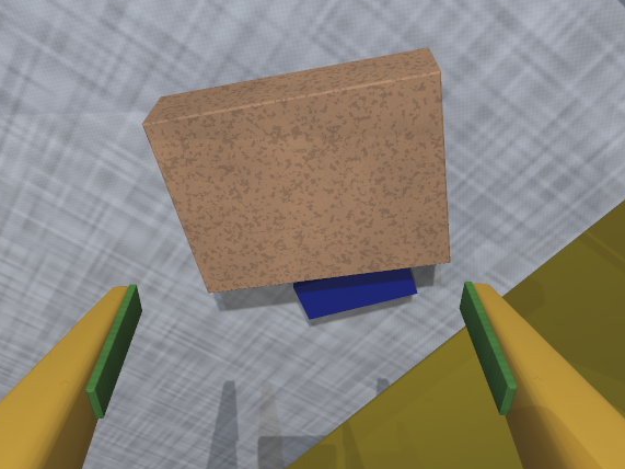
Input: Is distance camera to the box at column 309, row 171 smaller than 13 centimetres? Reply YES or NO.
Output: NO
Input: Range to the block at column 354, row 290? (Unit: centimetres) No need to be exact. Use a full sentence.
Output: The block at column 354, row 290 lies at roughly 32 centimetres from the camera.
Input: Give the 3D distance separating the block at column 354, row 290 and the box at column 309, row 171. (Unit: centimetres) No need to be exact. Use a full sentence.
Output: The estimated distance from the box at column 309, row 171 to the block at column 354, row 290 is 9 centimetres.
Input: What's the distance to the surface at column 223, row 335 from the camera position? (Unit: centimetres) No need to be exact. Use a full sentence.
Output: The camera sees the surface at column 223, row 335 at a depth of 36 centimetres.
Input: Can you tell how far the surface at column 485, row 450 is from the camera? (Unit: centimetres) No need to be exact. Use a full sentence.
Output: The surface at column 485, row 450 is at a depth of 161 centimetres.
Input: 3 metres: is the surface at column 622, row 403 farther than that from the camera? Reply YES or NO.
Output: NO
